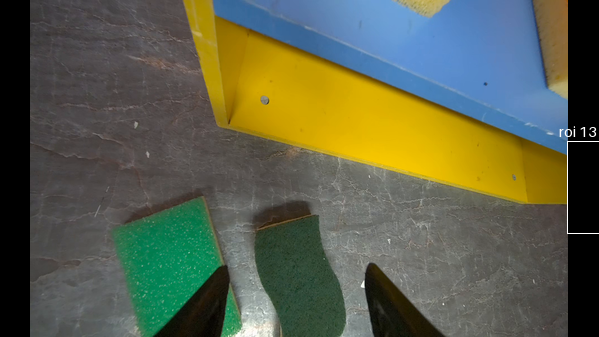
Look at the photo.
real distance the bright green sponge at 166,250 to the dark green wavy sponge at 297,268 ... 5in
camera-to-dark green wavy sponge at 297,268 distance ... 7in
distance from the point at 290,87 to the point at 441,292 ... 13in
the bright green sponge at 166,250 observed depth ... 6in
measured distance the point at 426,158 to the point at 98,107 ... 15in
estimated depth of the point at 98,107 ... 7in
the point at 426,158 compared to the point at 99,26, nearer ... the point at 99,26
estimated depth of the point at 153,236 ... 6in
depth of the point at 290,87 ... 9in
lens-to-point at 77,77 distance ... 7in
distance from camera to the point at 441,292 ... 10in
